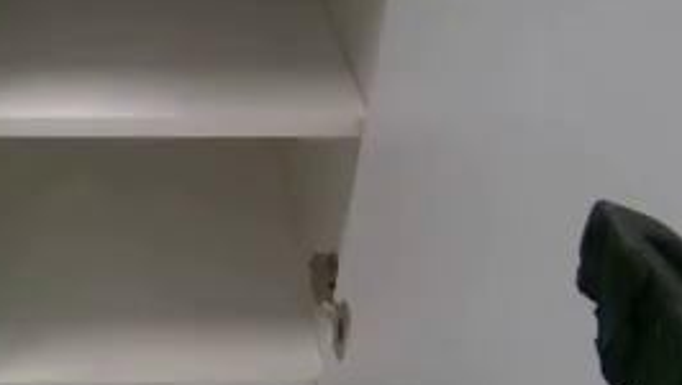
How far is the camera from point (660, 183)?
13.89 inches

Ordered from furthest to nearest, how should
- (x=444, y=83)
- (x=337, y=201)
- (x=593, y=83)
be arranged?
1. (x=337, y=201)
2. (x=444, y=83)
3. (x=593, y=83)

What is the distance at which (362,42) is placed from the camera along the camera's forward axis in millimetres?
665

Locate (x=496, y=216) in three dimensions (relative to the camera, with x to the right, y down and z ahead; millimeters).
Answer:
(81, 14, 473)

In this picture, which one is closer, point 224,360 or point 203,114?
point 203,114

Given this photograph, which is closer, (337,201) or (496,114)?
(496,114)

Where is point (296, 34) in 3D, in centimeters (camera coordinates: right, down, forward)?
(-4.3, -13.6, 74.3)

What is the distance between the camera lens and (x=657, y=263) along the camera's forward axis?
0.379 ft

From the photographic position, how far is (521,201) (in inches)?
17.59

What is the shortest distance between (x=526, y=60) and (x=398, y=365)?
264 millimetres

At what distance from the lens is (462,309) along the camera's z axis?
20.28 inches

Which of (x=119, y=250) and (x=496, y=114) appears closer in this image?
(x=496, y=114)

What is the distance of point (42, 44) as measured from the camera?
67.7 centimetres

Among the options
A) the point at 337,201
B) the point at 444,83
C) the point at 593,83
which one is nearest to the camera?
the point at 593,83

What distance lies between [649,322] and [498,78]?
0.358 meters

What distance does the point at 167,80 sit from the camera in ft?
2.141

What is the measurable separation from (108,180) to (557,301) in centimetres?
63.4

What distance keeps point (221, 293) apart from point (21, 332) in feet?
0.660

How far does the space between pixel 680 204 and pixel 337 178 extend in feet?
1.373

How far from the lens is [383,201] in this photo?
2.031ft

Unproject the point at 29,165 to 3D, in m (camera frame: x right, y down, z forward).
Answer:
(-0.363, -0.032, 0.936)

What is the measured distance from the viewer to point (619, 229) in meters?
0.124

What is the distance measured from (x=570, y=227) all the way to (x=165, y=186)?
615 millimetres
